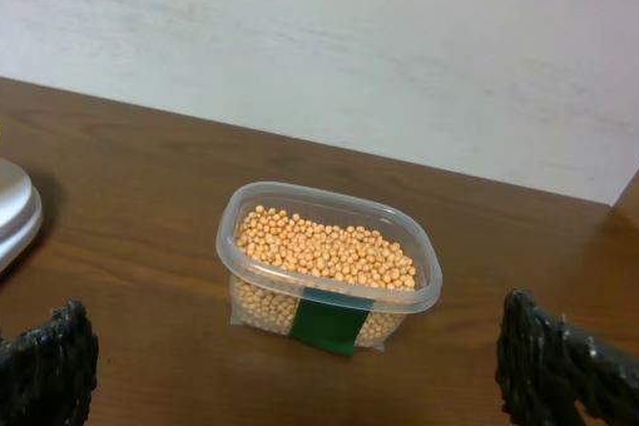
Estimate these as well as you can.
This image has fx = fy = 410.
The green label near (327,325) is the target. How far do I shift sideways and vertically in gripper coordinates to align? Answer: Right 25 millimetres, then down 123 millimetres
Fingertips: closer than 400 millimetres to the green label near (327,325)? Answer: Yes
